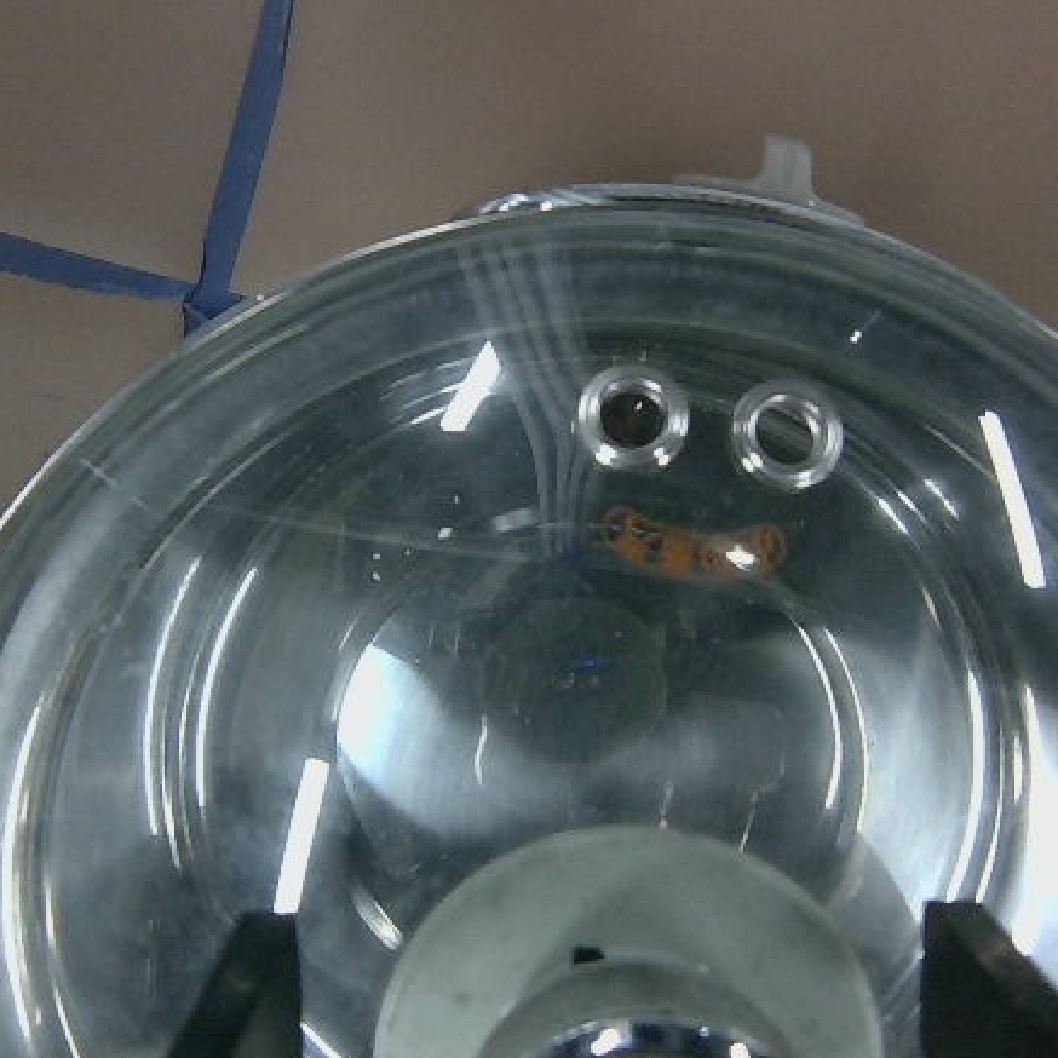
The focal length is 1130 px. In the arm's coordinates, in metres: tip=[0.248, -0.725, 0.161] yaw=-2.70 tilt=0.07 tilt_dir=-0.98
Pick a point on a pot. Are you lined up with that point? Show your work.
Pot: pixel (647, 570)
Where the gripper would land: (603, 937)
Offset right in the picture ≈ 0.019 m
Offset up in the picture ≈ 0.044 m
Picture right, in the arm's axes = (cos(yaw), sin(yaw)) = (cos(-2.70), sin(-2.70)) = (-0.904, -0.427)
Picture up, in the arm's axes = (-sin(yaw), cos(yaw)) = (0.427, -0.904)
Move = offset right * picture right + offset up * picture up = 0.019 * (-0.904, -0.427) + 0.044 * (0.427, -0.904) = (0.002, -0.048) m
Target = tip + move = (0.248, -0.725) + (0.002, -0.048) = (0.250, -0.773) m
Length of the move = sqrt(0.002^2 + (-0.048)^2) = 0.048 m
Lined up (within 0.02 m)? 0.048 >= 0.02, so no
